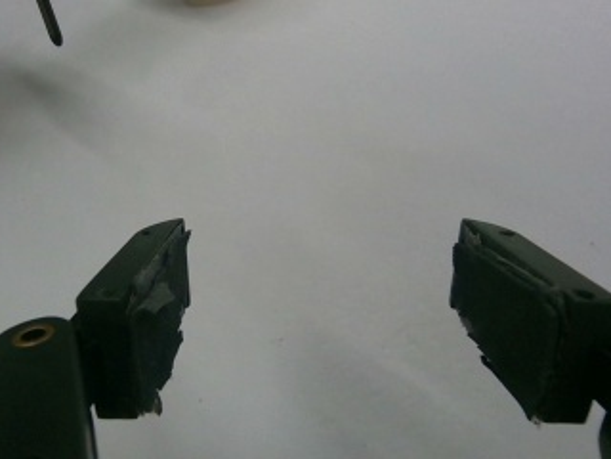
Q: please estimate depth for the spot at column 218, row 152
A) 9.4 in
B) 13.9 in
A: A
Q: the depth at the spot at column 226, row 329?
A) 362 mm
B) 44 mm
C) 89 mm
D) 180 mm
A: D
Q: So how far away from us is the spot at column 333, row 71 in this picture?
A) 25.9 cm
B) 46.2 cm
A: A
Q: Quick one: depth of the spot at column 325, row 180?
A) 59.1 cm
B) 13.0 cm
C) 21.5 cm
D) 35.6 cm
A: C
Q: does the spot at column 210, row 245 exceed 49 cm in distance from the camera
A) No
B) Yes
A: A
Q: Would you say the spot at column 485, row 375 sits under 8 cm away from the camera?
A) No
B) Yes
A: A
